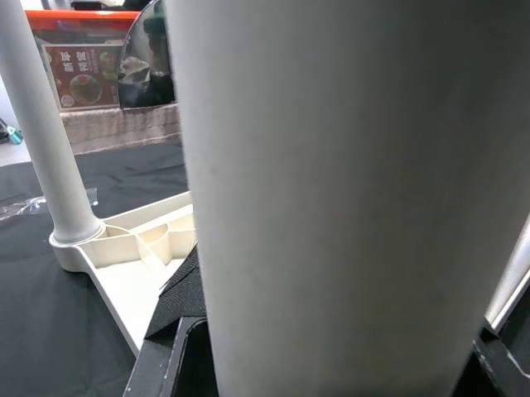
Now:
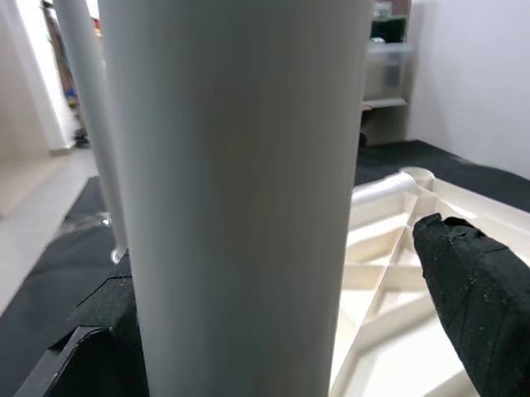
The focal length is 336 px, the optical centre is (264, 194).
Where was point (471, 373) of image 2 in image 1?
on the gripper
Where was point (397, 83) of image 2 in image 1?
hidden
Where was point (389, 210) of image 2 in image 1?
hidden
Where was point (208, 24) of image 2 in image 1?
out of view
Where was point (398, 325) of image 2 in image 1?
hidden
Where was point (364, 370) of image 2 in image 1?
hidden
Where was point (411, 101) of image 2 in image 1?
hidden
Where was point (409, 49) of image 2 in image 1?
hidden
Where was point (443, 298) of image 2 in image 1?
on the gripper
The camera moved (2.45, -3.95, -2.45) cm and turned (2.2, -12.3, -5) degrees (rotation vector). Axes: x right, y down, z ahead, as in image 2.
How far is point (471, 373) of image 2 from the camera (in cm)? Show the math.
Same point in image 1: it moves with the camera, so can't triangulate
Depth: about 7.3 cm
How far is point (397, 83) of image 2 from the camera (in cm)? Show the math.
Same point in image 1: hidden, so can't triangulate
Depth: about 87.2 cm
